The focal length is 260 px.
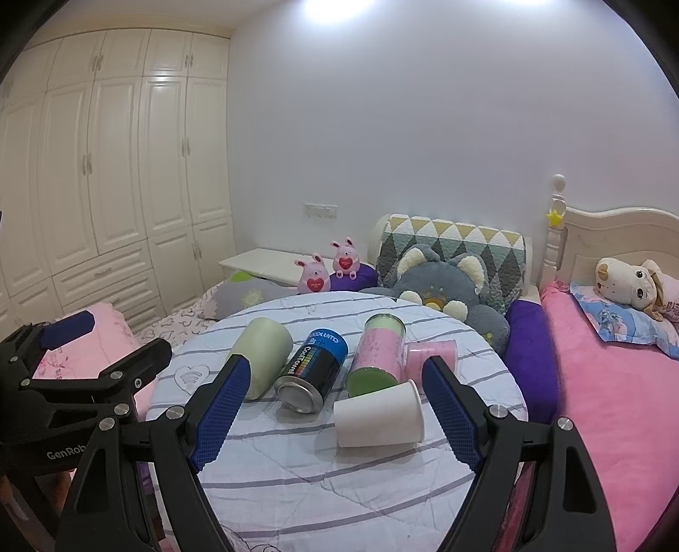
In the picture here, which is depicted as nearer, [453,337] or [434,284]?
[453,337]

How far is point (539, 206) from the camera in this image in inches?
34.95

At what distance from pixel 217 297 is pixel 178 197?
2.983ft

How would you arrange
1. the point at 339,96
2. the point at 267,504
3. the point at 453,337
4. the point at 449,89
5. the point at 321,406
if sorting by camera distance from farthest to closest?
the point at 339,96 → the point at 449,89 → the point at 453,337 → the point at 321,406 → the point at 267,504

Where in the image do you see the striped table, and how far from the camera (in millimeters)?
(296, 467), 215 millimeters

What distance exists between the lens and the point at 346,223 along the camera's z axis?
1.489 meters

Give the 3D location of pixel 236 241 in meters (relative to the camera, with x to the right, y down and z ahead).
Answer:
(-0.869, -0.294, 2.102)

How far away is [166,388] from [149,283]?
1630 millimetres

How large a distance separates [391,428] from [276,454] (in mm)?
128

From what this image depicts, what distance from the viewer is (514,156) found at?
0.883m

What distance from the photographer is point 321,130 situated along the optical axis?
1.373 metres

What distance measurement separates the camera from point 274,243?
1861mm

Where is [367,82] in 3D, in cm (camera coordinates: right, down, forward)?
(15.2, -103.2, 112.3)

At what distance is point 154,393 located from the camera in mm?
291

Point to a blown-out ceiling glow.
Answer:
(335,5)

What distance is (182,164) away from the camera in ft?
5.123

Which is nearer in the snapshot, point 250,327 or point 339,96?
point 250,327

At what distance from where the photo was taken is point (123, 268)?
1.326m

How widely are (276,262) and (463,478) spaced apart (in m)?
1.544
